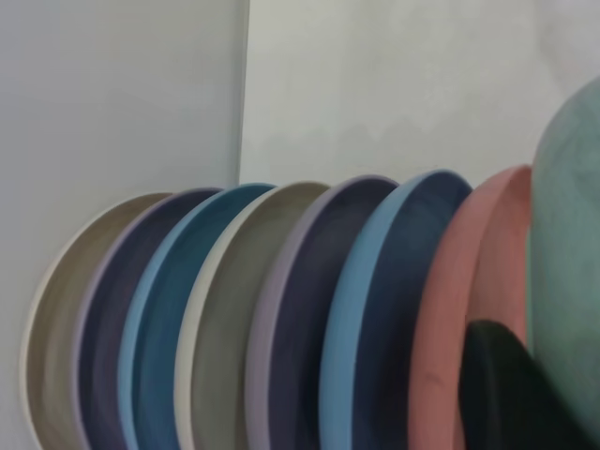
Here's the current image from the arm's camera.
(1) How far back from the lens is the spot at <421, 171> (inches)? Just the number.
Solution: 17.1
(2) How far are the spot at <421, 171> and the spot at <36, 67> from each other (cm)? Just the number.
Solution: 29.3
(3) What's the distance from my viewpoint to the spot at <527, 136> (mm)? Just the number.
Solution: 400
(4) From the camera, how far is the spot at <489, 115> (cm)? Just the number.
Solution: 41.6
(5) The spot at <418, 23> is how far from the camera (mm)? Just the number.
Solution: 460
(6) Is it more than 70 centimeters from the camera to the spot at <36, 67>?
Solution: No.
